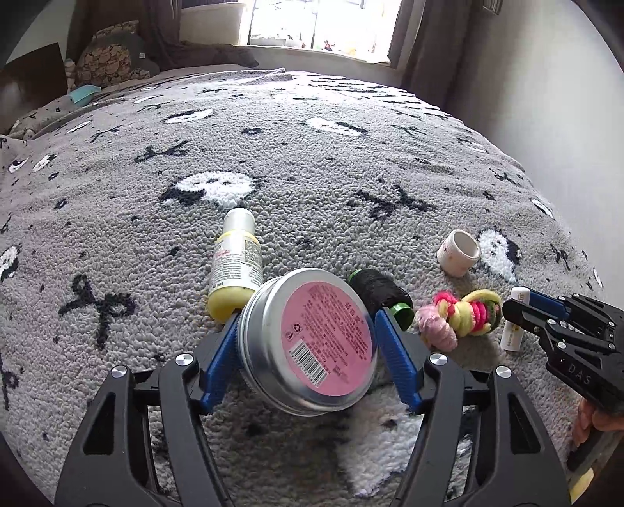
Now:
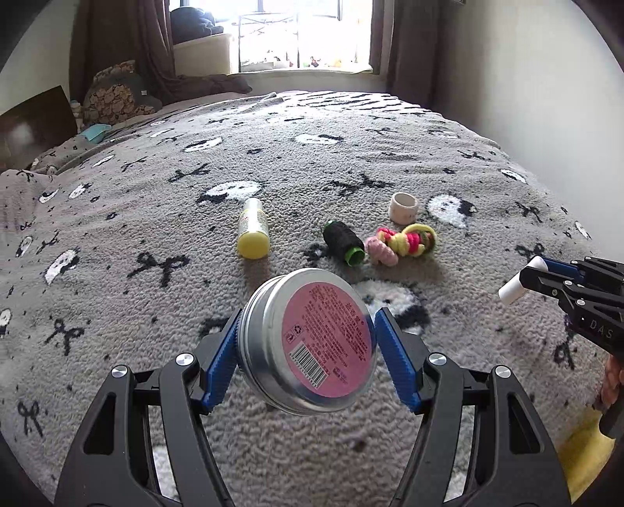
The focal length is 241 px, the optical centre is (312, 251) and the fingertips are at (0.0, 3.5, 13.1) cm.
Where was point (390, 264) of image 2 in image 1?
[448, 350]
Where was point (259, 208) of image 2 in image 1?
[249, 231]
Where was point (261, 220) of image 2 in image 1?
[253, 262]
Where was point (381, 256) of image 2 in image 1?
[442, 343]
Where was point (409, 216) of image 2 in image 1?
[467, 268]
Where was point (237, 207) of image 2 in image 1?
[215, 217]
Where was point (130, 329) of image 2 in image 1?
[64, 407]
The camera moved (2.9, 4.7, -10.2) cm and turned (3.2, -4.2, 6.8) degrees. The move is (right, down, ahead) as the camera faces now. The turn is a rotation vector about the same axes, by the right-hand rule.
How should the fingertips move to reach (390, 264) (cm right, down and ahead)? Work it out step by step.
In image 1: (448, 350)
Lens distortion: too large to triangulate
Depth by eye ≈ 21.8 cm
Right of the camera ≈ 7.3 cm
Down from the camera ≈ 1.3 cm
From the fingertips = (right, down, depth) - fingertips = (7.3, 1.3, 21.8) - (0.0, 3.5, 13.1) = (7.3, -2.2, 8.7) cm
Is that point where the fingertips would close? no
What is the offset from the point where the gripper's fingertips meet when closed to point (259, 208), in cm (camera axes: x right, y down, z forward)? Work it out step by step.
In image 1: (249, 231)
Lens distortion: small
Without the rotation = (249, 231) rotated by (-3.2, 4.2, -6.8) degrees = (267, 251)
Disparity in y = 251 - 208 = 43 px
Pixels from centre = 251 - 251 = 0 px
Depth = (focal length × move down - pixels from centre × move ahead) / disparity = (241 × 4.7 - 0 × (-10.2)) / 43 = (1132.7 - 0) / 43 = 1132.7 / 43 = 26.3 cm
Right of the camera ≈ -6.0 cm
Down from the camera ≈ -4.7 cm
From the fingertips = (right, down, depth) - fingertips = (-6.0, -4.7, 26.3) - (0.0, 3.5, 13.1) = (-6.0, -8.2, 13.2) cm
Is that point where the fingertips would close? no
